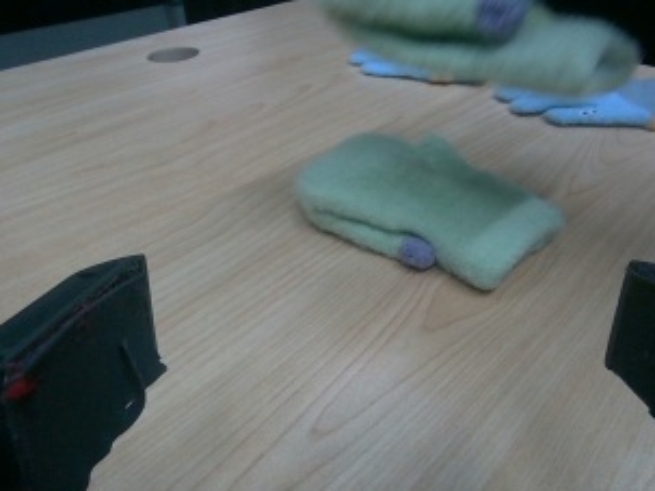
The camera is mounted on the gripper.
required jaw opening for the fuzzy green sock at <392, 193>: 105 mm
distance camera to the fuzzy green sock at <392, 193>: 211 mm
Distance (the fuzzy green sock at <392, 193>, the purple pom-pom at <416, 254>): 32 mm
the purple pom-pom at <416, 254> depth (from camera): 198 mm
